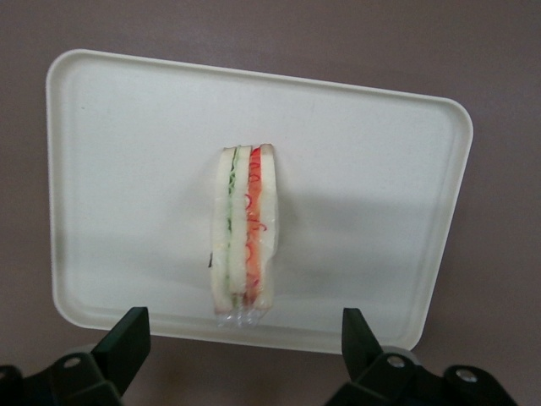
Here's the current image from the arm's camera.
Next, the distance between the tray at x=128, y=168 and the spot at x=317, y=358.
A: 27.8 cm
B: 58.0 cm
A

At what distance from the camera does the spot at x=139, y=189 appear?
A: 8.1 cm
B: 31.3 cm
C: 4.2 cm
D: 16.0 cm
B

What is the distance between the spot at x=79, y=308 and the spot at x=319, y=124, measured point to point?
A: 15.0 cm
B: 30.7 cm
B

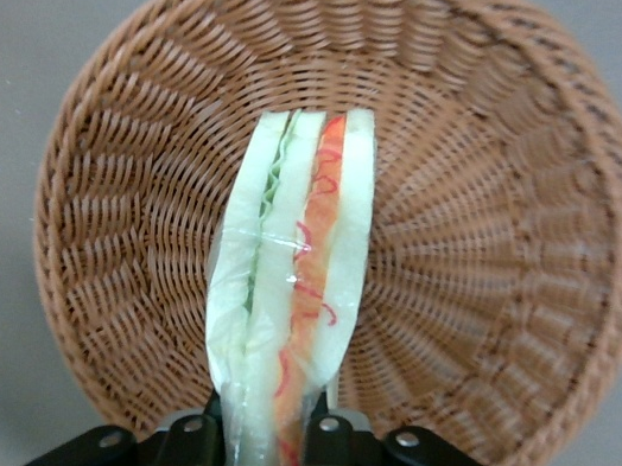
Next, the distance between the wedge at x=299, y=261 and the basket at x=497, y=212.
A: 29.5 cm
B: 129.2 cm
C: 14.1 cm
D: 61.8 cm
C

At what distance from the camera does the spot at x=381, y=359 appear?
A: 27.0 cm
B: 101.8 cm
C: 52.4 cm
A

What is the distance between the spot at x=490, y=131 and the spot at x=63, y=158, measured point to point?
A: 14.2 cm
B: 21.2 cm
B

